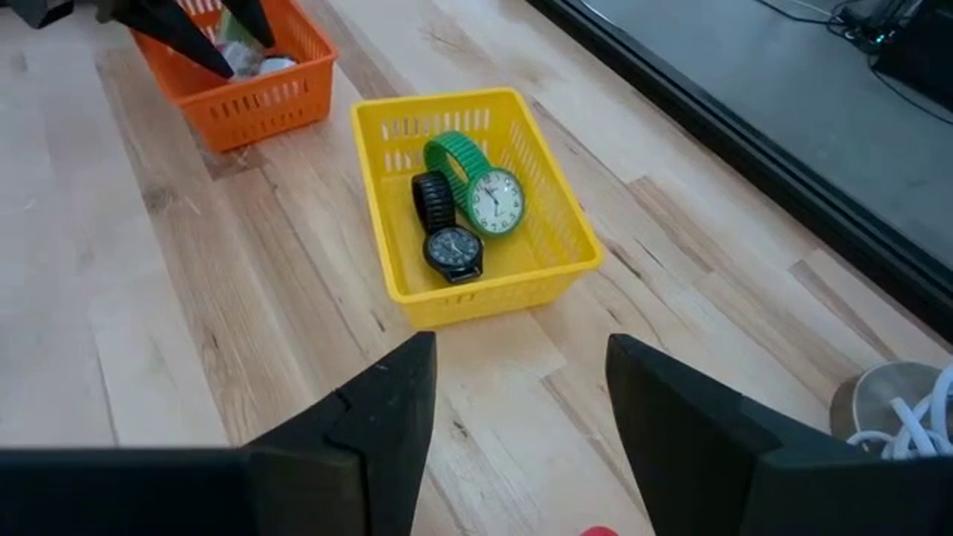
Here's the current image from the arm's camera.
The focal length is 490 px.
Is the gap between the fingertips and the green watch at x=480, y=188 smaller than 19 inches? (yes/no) Yes.
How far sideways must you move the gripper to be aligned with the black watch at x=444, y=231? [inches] Left by 1.3 inches.
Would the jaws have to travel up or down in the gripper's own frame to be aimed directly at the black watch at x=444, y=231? Down.
